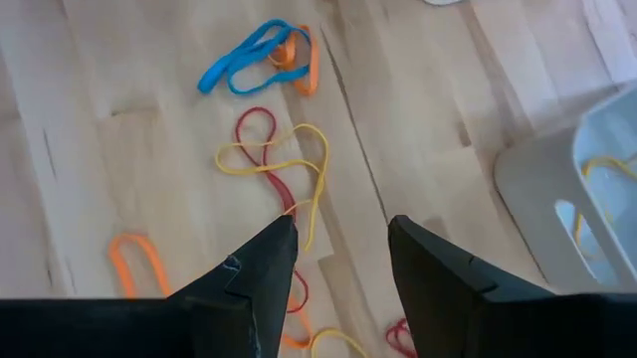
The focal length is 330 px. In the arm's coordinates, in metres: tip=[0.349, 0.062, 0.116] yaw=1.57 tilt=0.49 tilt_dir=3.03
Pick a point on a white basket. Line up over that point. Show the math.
White basket: pixel (547, 192)
Spot straight below the gripper: (322, 224)
Gap right in the image ≈ 0.137 m
Gap up in the image ≈ 0.020 m
Image right, in the arm's axes = (cos(yaw), sin(yaw)) = (cos(1.57), sin(1.57)) = (0.001, 1.000)
Image up, in the arm's axes = (-sin(yaw), cos(yaw)) = (-1.000, 0.001)
Move = gap right * image right + gap up * image up = 0.137 * (0.001, 1.000) + 0.020 * (-1.000, 0.001) = (-0.020, 0.137) m
New position = tip + move = (0.349, 0.062) + (-0.020, 0.137) = (0.329, 0.199) m
Distance to move = sqrt((-0.020)^2 + 0.137^2) = 0.138 m
Lined up before the move (within 0.02 m)? 0.138 >= 0.02, so no
